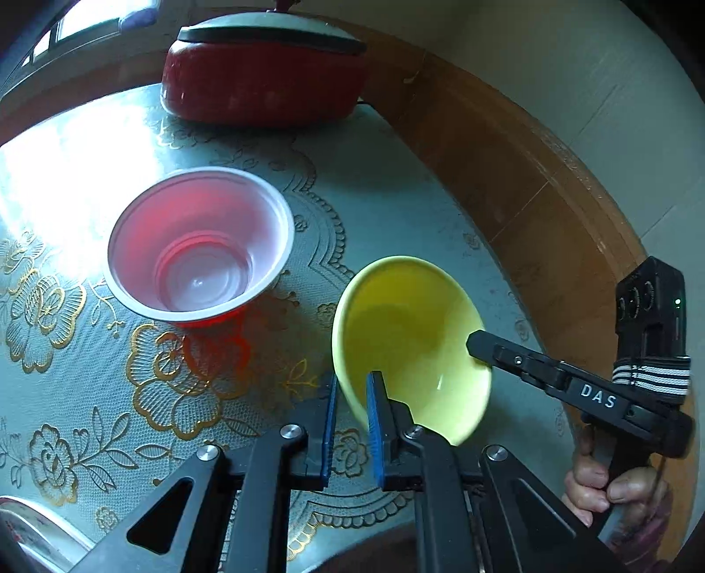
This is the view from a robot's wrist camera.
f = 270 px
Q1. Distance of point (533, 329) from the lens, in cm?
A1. Approx. 26.6 cm.

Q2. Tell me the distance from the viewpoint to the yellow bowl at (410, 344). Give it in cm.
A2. Approx. 18.1 cm.

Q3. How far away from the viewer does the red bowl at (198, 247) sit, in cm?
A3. Approx. 17.4 cm.

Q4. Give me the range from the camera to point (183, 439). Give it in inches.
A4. Approx. 4.7 in.

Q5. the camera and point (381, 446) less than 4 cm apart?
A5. No.

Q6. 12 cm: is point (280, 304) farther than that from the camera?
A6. Yes.

